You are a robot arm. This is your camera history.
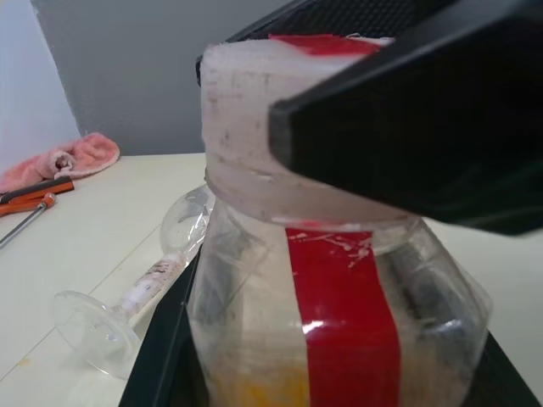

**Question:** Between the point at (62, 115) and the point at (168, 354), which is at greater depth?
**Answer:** the point at (62, 115)

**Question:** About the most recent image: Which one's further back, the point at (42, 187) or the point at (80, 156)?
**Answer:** the point at (80, 156)

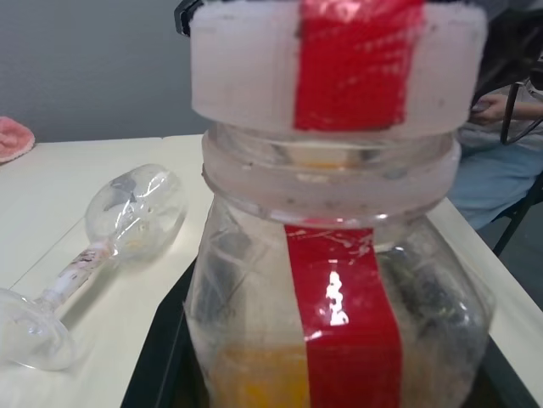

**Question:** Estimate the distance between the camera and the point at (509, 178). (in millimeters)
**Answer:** 905 millimeters

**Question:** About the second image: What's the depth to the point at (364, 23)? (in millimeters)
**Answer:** 95 millimeters

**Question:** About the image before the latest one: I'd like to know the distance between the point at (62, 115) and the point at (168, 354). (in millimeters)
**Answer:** 901 millimeters

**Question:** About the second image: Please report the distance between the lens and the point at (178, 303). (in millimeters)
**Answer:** 66 millimeters

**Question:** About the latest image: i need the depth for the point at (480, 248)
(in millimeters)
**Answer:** 316 millimeters

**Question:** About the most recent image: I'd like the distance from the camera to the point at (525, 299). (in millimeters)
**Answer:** 259 millimeters

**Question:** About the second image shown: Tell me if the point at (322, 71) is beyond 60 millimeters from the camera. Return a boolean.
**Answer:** true

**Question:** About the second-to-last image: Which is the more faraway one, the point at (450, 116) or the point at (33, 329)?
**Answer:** the point at (33, 329)

